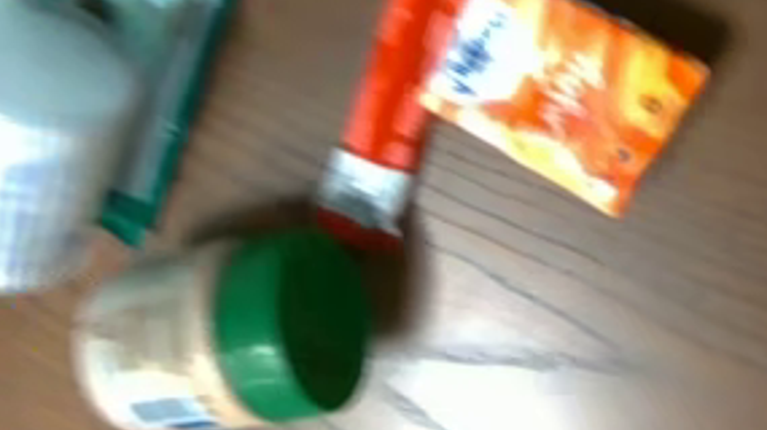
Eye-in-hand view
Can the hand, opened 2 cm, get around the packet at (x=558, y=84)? no
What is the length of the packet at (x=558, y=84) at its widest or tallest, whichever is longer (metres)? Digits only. 0.072
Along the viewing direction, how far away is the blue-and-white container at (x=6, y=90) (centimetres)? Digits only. 27.9
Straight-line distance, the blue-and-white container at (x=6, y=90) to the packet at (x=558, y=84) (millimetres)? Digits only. 175
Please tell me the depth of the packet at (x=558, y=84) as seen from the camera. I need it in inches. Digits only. 10.2
